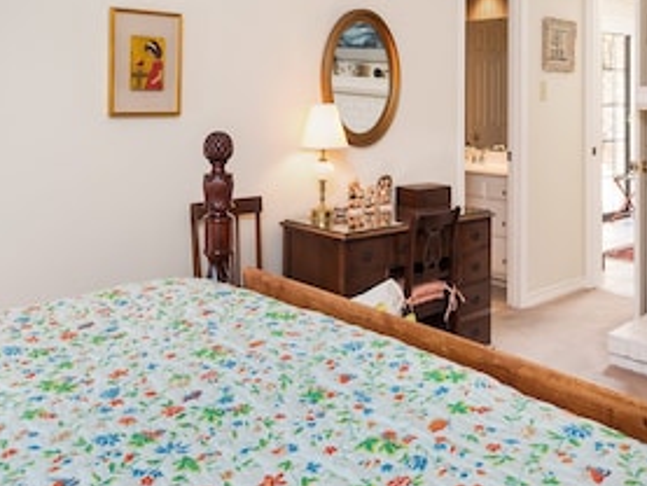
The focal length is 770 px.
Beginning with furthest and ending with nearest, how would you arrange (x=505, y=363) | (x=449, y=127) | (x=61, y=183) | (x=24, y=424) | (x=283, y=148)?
(x=449, y=127)
(x=283, y=148)
(x=61, y=183)
(x=505, y=363)
(x=24, y=424)

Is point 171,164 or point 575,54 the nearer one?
point 171,164

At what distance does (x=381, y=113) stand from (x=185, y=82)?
1.23 m

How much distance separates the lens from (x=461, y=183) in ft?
15.7

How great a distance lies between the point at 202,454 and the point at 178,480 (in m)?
0.09

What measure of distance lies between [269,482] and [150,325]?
89cm

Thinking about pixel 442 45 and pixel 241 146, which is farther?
pixel 442 45

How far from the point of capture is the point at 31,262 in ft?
10.5

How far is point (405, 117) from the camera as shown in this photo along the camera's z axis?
441 centimetres

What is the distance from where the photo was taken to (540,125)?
521cm

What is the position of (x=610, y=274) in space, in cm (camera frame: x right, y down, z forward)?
(236, 26, 618)

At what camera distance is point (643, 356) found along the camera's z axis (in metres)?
3.98

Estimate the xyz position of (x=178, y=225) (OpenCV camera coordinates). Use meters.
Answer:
(-0.64, -0.09, 3.57)

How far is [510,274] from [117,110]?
300 centimetres

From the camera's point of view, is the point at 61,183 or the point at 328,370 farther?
the point at 61,183

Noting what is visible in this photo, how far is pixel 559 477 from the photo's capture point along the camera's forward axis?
1.18m

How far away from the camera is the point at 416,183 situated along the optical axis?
4.54 m

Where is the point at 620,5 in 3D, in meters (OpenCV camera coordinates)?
(3.04, -2.43, 7.44)

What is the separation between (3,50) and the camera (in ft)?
9.92

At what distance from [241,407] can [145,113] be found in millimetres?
2151

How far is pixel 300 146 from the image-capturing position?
12.9 feet

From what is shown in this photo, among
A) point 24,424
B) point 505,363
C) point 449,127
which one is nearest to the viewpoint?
point 24,424

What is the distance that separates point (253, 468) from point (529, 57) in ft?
14.2
